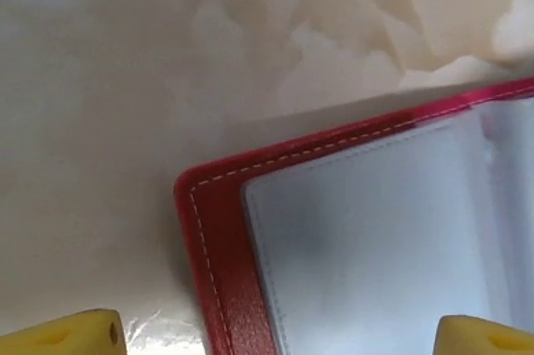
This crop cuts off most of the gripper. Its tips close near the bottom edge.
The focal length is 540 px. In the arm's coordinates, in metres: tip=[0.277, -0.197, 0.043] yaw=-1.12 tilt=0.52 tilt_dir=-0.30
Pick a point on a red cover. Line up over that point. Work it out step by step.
Red cover: at (207, 189)
Spot straight below the gripper: (235, 287)
Gap right in the picture: about -0.006 m
Gap up in the picture: about 0.022 m
Picture right, in the arm's axes = (cos(yaw), sin(yaw)) = (cos(-1.12), sin(-1.12)) = (0.436, -0.900)
Picture up, in the arm's axes = (-sin(yaw), cos(yaw)) = (0.900, 0.436)
Move = gap right * picture right + gap up * picture up = -0.006 * (0.436, -0.900) + 0.022 * (0.900, 0.436) = (0.017, 0.015) m
Goal = tip + move = (0.277, -0.197) + (0.017, 0.015) = (0.294, -0.182) m
Distance to move = sqrt(0.017^2 + 0.015^2) = 0.023 m
Already lined up (within 0.02 m)? 0.023 >= 0.02, so no
